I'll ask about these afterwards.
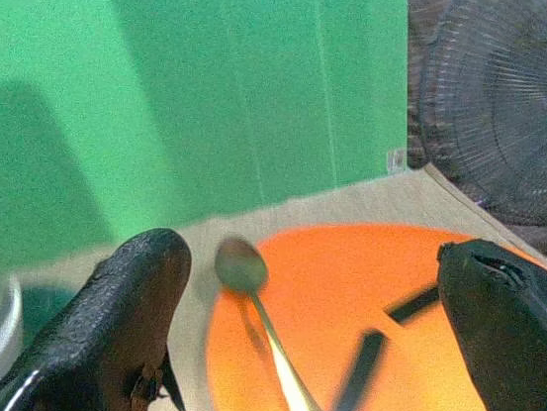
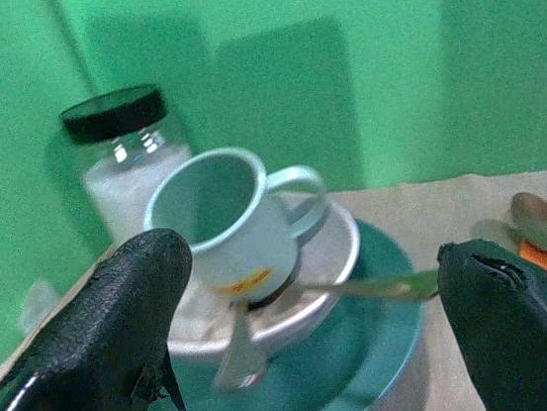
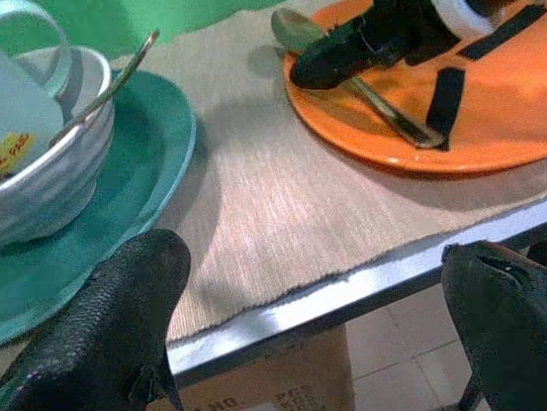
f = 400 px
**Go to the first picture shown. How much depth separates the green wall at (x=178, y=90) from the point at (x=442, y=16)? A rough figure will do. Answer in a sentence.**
It's 17 centimeters deeper.

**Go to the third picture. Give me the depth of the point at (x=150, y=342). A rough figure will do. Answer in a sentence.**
I'd say 8 centimeters.

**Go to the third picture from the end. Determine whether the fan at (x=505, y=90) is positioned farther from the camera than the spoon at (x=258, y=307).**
yes

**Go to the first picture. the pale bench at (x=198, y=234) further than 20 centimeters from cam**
yes

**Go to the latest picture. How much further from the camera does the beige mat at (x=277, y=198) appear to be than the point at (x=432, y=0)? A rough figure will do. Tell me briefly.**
by 4 centimeters

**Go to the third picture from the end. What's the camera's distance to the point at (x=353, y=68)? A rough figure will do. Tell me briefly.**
Roughly 38 centimeters.

